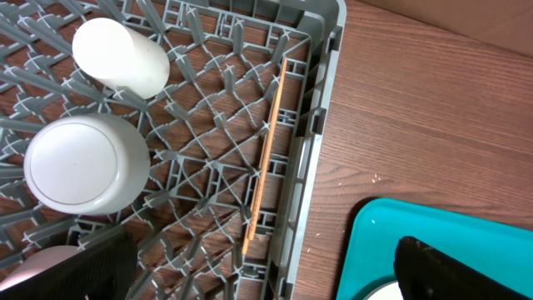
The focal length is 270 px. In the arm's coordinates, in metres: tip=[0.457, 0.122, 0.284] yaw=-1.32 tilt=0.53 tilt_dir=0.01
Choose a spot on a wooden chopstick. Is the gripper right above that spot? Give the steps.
Wooden chopstick: at (275, 111)
Where the gripper would land: (238, 187)
Gap right in the picture ≈ 0.042 m
Gap up in the picture ≈ 0.097 m
Picture right, in the arm's axes = (cos(yaw), sin(yaw)) = (cos(-1.32), sin(-1.32)) = (0.248, -0.969)
Picture up, in the arm's axes = (-sin(yaw), cos(yaw)) = (0.969, 0.248)
Move = gap right × picture right + gap up × picture up = 0.042 × (0.248, -0.969) + 0.097 × (0.969, 0.248) = (0.104, -0.017) m
Goal = tip + move = (0.457, 0.122) + (0.104, -0.017) = (0.561, 0.105) m
Distance to move = √(0.104² + (-0.017)²) = 0.105 m
Lined up (within 0.02 m)? 0.105 ≥ 0.02, so no
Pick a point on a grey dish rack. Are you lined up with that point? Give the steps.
Grey dish rack: at (48, 91)
Where the gripper would land: (238, 187)
Gap right in the picture ≈ -0.228 m
Gap up in the picture ≈ 0.115 m
Picture right, in the arm's axes = (cos(yaw), sin(yaw)) = (cos(-1.32), sin(-1.32)) = (0.248, -0.969)
Picture up, in the arm's axes = (-sin(yaw), cos(yaw)) = (0.969, 0.248)
Move = gap right × picture right + gap up × picture up = -0.228 × (0.248, -0.969) + 0.115 × (0.969, 0.248) = (0.055, 0.249) m
Goal = tip + move = (0.457, 0.122) + (0.055, 0.249) = (0.512, 0.371) m
Distance to move = √(0.055² + 0.249²) = 0.255 m
Lined up (within 0.02 m)? 0.255 ≥ 0.02, so no
